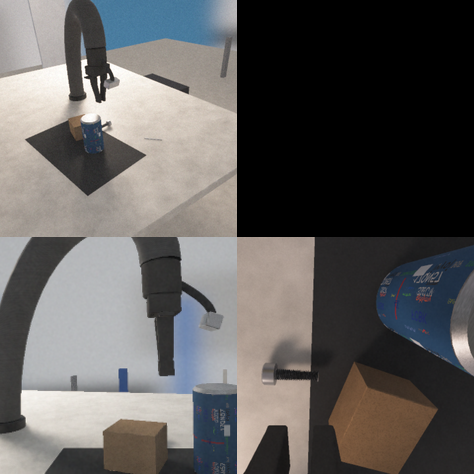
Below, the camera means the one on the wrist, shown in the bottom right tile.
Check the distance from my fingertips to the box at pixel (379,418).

9.8 centimetres

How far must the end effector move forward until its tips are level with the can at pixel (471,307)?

0.9 centimetres

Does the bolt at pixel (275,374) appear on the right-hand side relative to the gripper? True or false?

false

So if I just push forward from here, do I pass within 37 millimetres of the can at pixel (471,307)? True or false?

false

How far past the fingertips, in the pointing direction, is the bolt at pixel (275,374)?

10.8 centimetres

